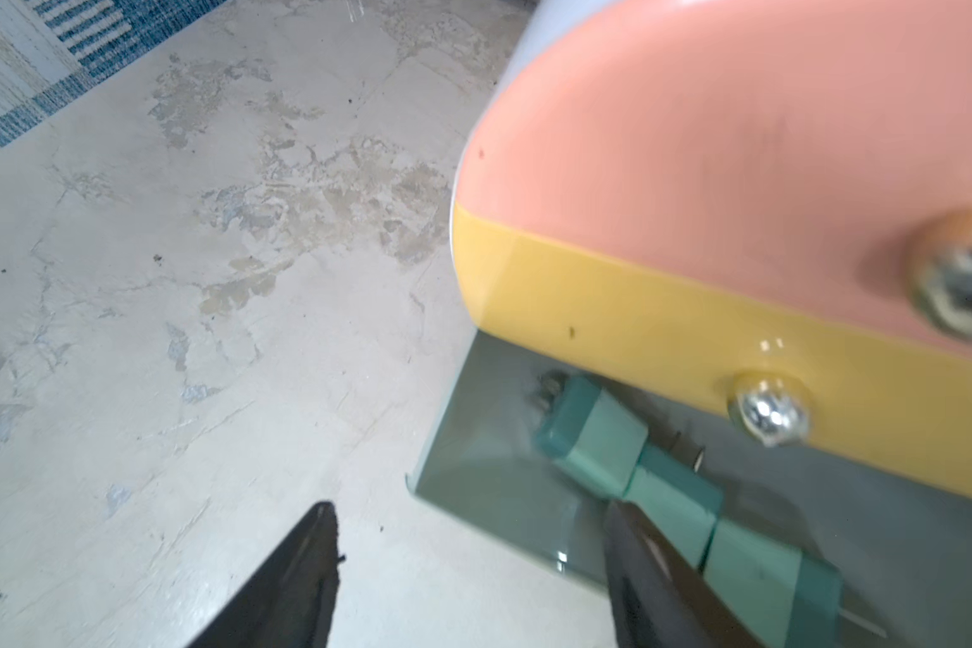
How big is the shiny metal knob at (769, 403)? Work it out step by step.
Actual size ≈ 2.1 cm
Opposite edges: (765, 445), (773, 374)
Apparent size = sqrt((773 - 765)^2 + (445 - 374)^2) = 71 px
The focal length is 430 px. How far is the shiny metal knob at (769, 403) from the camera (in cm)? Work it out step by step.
Distance = focal length * actual size / apparent size = 430 * 2.1 / 71 = 12.7 cm
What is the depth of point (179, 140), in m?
0.42
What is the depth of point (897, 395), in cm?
12.1
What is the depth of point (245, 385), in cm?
30.1
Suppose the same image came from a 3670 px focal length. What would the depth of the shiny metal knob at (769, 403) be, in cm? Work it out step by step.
Distance = focal length * actual size / apparent size = 3670 * 2.1 / 71 = 108.5 cm
